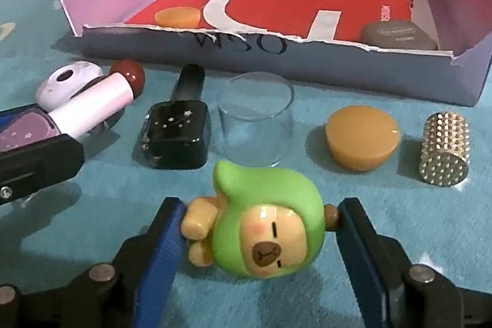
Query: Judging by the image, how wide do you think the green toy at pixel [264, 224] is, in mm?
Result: Somewhere near 44 millimeters.
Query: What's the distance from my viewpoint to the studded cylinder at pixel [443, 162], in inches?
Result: Around 5.8 inches.
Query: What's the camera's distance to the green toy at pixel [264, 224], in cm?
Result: Approximately 10.1 centimeters.
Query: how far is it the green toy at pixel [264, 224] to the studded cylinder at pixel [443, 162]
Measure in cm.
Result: My estimate is 9.7 centimeters.
